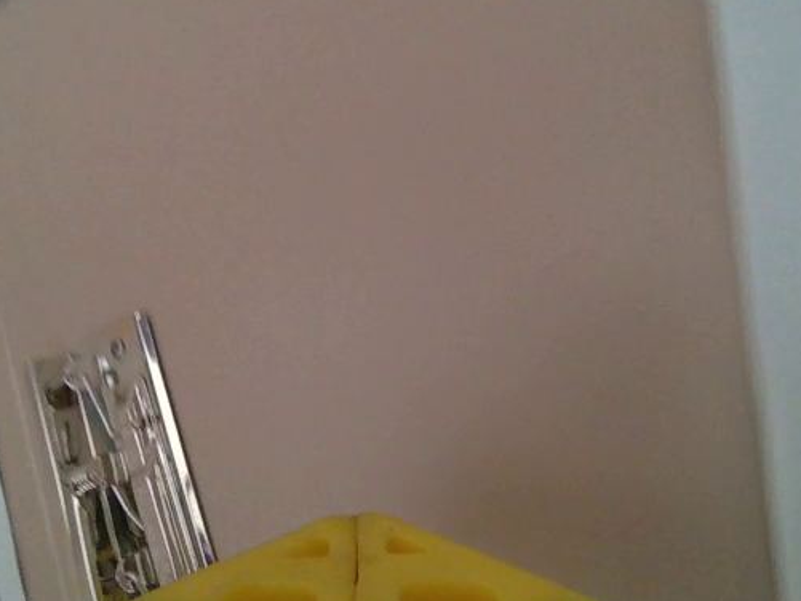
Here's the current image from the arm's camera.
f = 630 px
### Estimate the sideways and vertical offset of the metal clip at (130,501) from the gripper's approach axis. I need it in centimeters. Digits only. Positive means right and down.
-5.7, 3.8

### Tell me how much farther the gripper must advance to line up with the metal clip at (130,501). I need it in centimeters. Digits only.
4.9

